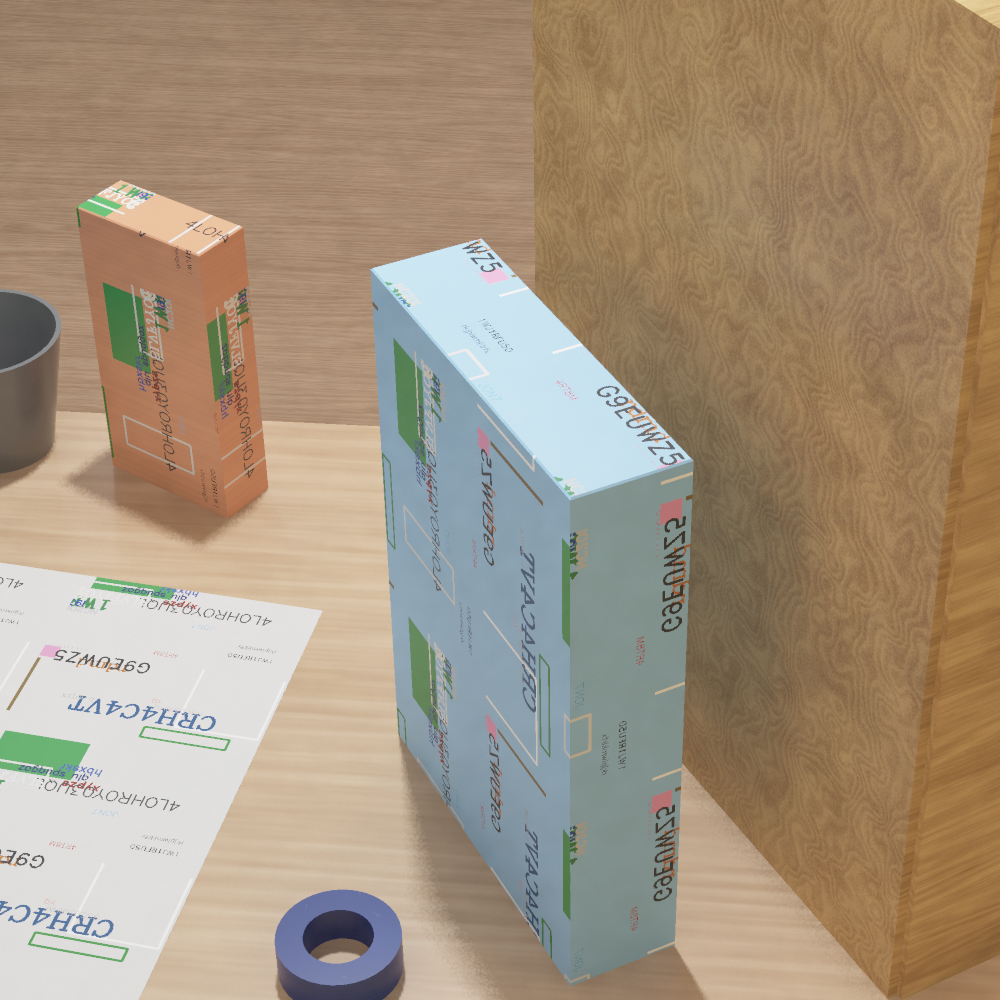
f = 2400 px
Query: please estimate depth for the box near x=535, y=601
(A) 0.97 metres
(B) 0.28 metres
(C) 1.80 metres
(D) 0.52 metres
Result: A
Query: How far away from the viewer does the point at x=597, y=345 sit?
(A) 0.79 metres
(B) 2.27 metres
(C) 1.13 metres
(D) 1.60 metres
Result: C
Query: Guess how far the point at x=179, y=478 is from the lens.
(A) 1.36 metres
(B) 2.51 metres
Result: A
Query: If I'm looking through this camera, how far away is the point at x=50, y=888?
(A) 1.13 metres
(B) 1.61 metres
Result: A
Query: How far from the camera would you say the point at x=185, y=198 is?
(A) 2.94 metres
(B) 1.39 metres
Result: A
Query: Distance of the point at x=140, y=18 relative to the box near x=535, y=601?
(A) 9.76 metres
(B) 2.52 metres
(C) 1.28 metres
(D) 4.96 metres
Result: B
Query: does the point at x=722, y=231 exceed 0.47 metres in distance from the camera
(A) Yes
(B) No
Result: A
